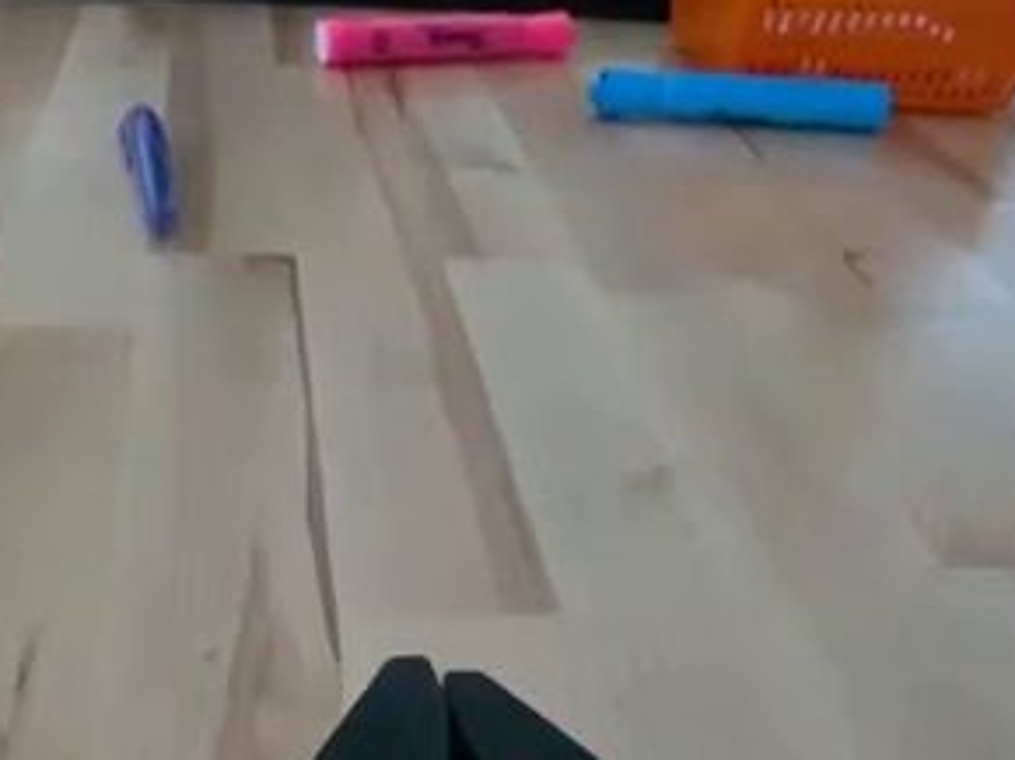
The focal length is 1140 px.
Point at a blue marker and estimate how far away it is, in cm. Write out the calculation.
Pixel: (631, 92)
Opposite edges: (589, 91), (889, 107)
Span in pixels = √((889 - 589)² + (107 - 91)²) = 300 px
Real span ≈ 12.1 cm
Depth = focal length × real span / span in pixels = 1140 × 12.1 / 300 = 46.0 cm
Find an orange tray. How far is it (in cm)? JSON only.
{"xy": [925, 5], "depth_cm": 45.0}
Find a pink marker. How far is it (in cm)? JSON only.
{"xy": [446, 36], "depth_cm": 48.1}
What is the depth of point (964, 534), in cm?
24.6
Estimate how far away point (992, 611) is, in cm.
22.4
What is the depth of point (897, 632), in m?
0.216
